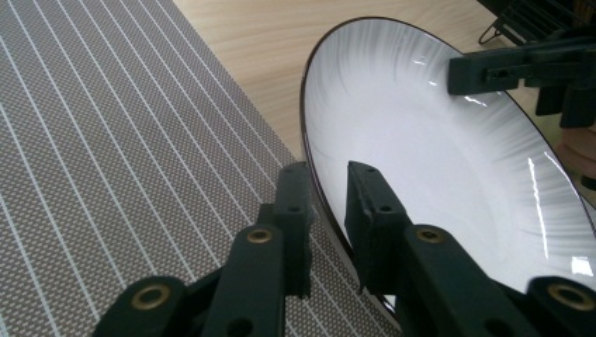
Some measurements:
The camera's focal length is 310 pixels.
**Question:** Depth to the spot at (x=124, y=106), please.
**Answer:** 7.1 inches

**Question:** Depth to the spot at (x=406, y=230), please.
**Answer:** 2.7 inches

**Question:** Depth to the spot at (x=187, y=159), please.
**Answer:** 6.9 inches

**Question:** Depth to the spot at (x=264, y=159), please.
**Answer:** 7.6 inches

**Question:** Depth to the spot at (x=34, y=93), please.
**Answer:** 6.6 inches

**Question:** Depth to the spot at (x=66, y=41), please.
**Answer:** 7.6 inches

**Question:** Please tell me the depth of the spot at (x=442, y=55) as seen from the camera.
**Answer:** 7.5 inches

**Question:** What distance separates the spot at (x=124, y=106) from the spot at (x=406, y=230)?
**Answer:** 7.0 inches

